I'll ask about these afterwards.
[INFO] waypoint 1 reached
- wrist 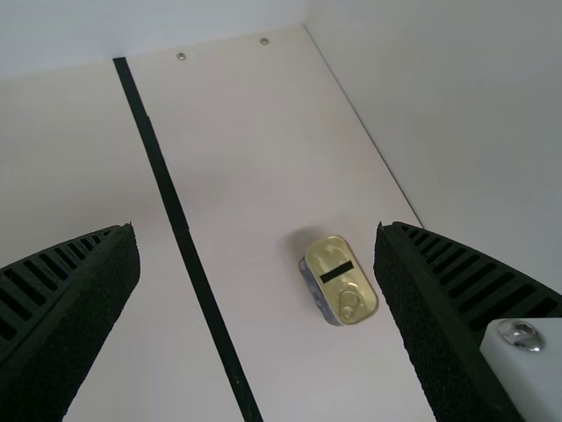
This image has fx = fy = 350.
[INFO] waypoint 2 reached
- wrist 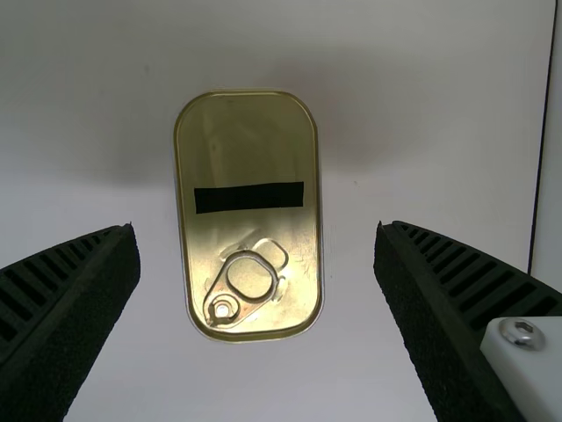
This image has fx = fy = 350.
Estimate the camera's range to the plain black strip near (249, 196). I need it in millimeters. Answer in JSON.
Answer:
{"answer_mm": 138}
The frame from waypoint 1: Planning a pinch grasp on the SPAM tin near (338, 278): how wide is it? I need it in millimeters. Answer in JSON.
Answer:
{"answer_mm": 65}
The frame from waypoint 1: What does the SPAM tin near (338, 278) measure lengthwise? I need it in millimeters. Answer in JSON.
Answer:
{"answer_mm": 101}
